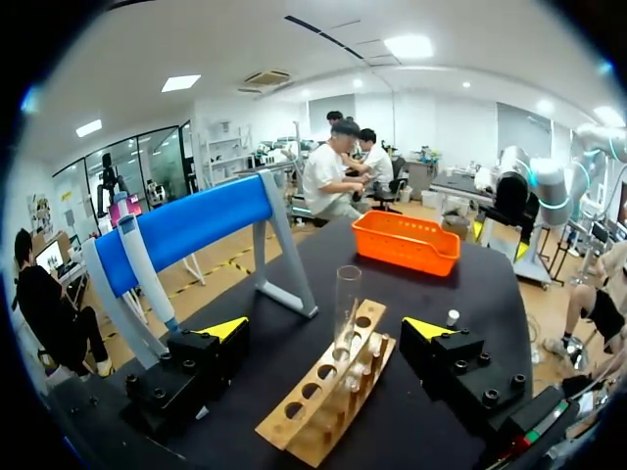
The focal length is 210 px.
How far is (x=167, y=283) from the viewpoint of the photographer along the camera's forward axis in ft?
5.621

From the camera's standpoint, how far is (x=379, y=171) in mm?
2341

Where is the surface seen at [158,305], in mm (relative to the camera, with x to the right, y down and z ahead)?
(-171, 63, 159)

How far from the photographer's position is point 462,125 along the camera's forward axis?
134.09 inches

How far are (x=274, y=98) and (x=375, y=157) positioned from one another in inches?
164.14

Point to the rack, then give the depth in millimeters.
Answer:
(328, 397), 180 millimeters

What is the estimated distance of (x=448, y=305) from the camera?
378 mm

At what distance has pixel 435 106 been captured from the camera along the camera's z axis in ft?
11.620

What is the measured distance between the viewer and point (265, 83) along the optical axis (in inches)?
128.70

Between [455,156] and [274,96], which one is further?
[274,96]

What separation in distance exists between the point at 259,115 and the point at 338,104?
223.4 cm

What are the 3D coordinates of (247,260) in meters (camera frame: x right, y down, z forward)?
(-0.790, 0.172, 2.067)

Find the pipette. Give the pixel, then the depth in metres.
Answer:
[148,273], 0.154 metres

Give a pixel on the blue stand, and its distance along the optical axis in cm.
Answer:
[187, 225], 21.5 cm

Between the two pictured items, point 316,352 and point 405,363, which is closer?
point 405,363

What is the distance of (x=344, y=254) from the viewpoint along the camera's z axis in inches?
23.44

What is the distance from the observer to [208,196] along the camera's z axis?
237mm

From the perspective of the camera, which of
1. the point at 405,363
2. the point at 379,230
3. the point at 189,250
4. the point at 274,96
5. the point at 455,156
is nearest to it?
the point at 189,250

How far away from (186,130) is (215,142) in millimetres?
1495

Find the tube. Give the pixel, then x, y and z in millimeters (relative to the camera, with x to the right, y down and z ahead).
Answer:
(345, 308), at (19, 56, 175)

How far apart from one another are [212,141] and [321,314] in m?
4.714
